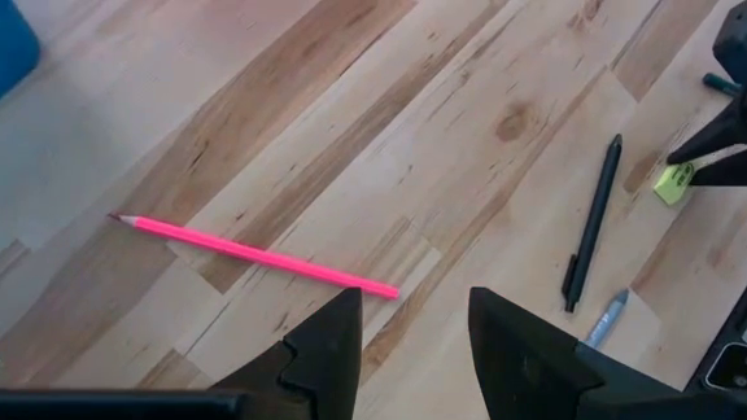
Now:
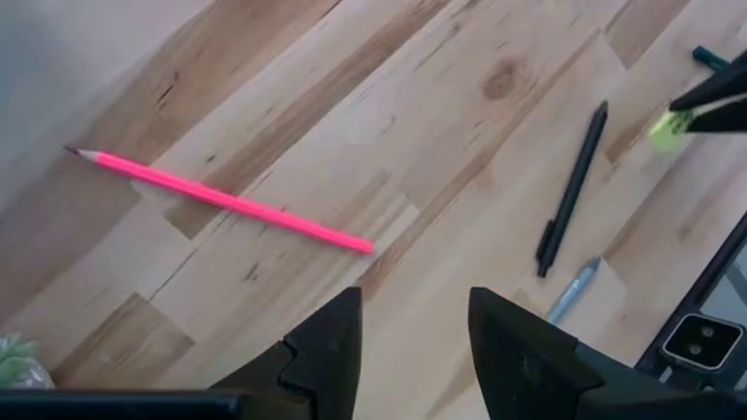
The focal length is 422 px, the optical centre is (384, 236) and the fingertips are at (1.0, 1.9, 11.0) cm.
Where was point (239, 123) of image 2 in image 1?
[264, 182]
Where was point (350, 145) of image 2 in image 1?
[370, 195]
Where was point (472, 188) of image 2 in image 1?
[492, 228]
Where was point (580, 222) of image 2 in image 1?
[604, 255]
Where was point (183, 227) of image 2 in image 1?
[216, 282]
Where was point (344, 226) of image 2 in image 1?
[368, 273]
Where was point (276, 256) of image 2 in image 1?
[304, 306]
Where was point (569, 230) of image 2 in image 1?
[594, 263]
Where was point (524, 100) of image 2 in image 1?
[537, 139]
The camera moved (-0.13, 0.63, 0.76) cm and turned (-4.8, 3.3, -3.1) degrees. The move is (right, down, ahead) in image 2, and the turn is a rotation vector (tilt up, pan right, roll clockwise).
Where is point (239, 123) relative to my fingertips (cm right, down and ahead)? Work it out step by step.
In image 1: (264, 182)
Lens distortion: small
Without the rotation = (264, 182) rotated by (4.8, -3.3, 3.1) degrees = (239, 137)
Disparity in y = 137 - 123 = 14 px
Pixels from centre = 137 - 236 = -99 px
Depth = (focal length * move down - pixels from centre * move ahead) / disparity = (422 * 0.63 - (-99) * 0.76) / 14 = (265.86 - (-75.24)) / 14 = 341.1 / 14 = 24.4 cm
Right of the camera = (x - centre x) * depth / focal length = (239 - 384) * 24.4 / 422 = -8.4 cm
Down from the camera = (y - centre y) * depth / focal length = (123 - 236) * 24.4 / 422 = -6.5 cm
From the fingertips = (right, down, depth) - fingertips = (-8.4, -6.5, 24.4) - (1.0, 1.9, 11.0) = (-9.4, -8.4, 13.4) cm
Would closing now pinch that exact spot? no
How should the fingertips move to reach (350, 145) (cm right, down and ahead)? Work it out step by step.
In image 1: (370, 195)
Lens distortion: small
Without the rotation = (370, 195) rotated by (4.8, -3.3, 3.1) degrees = (349, 157)
Disparity in y = 157 - 145 = 12 px
Pixels from centre = 157 - 236 = -79 px
Depth = (focal length * move down - pixels from centre * move ahead) / disparity = (422 * 0.63 - (-79) * 0.76) / 12 = (265.86 - (-60.04)) / 12 = 325.9 / 12 = 27.2 cm
Right of the camera = (x - centre x) * depth / focal length = (350 - 384) * 27.2 / 422 = -2.2 cm
Down from the camera = (y - centre y) * depth / focal length = (145 - 236) * 27.2 / 422 = -5.9 cm
From the fingertips = (right, down, depth) - fingertips = (-2.2, -5.9, 27.2) - (1.0, 1.9, 11.0) = (-3.2, -7.8, 16.2) cm
Would closing now pinch that exact spot? no
